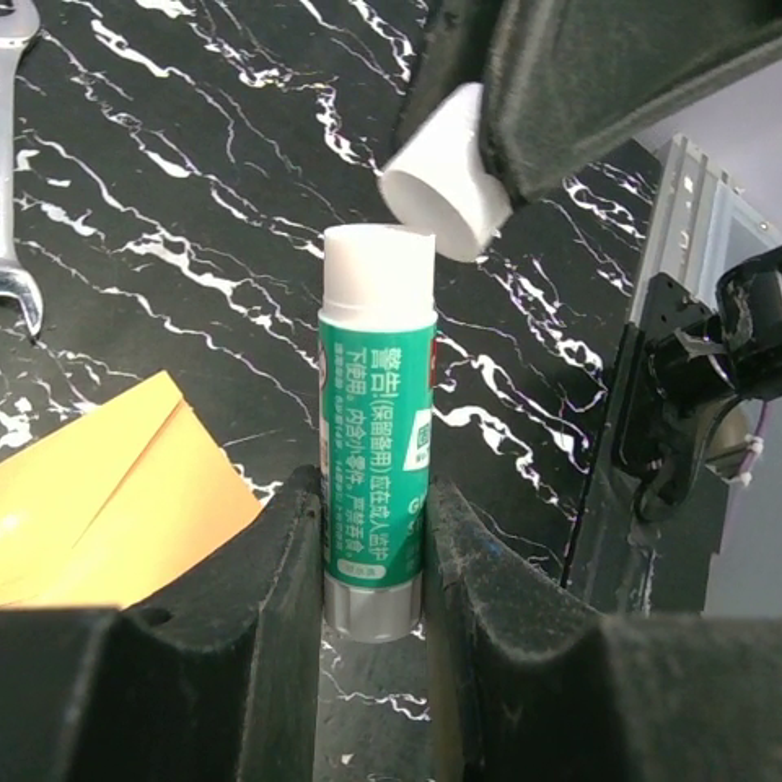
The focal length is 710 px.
<question>The glue stick at [380, 256] — how wide is it in reality? (in inches)</question>
<answer>0.7 in.</answer>
<question>distance camera the glue stick at [380, 256]
1) 4.1 in 2) 2.2 in 3) 7.3 in</question>
<answer>1</answer>
